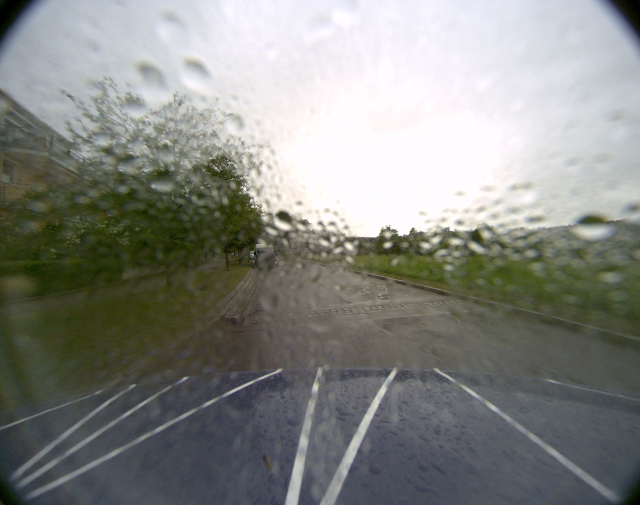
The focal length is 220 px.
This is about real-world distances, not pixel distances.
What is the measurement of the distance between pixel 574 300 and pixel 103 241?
16225 millimetres

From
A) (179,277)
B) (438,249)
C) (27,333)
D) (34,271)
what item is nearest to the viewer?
(27,333)

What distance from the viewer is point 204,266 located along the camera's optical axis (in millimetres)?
21913

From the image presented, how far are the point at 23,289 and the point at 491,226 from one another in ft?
205

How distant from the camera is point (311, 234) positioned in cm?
4446

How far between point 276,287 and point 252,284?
1696mm

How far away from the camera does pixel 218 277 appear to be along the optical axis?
38.5 feet

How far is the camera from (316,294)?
8.22 meters

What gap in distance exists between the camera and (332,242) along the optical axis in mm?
46775

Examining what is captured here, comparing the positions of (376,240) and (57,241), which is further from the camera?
(376,240)

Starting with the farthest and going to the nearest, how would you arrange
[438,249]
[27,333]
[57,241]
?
1. [438,249]
2. [57,241]
3. [27,333]

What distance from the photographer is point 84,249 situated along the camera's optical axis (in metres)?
9.52

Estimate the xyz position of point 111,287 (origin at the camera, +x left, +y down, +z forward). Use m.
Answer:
(8.94, 1.38, 9.60)

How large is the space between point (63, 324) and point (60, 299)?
463 centimetres

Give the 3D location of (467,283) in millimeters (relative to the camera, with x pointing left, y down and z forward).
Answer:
(-5173, 1014, 7940)

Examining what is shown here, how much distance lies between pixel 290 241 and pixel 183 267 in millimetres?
22066

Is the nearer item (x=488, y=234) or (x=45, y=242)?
(x=45, y=242)

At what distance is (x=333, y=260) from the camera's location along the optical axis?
23.7m

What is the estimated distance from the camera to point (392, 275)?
40.4 feet

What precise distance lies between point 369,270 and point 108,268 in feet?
43.1

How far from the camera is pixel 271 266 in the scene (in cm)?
1864

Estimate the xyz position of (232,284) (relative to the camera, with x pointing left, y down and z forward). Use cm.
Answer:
(381, 128, 969)

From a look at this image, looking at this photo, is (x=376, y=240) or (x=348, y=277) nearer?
(x=348, y=277)
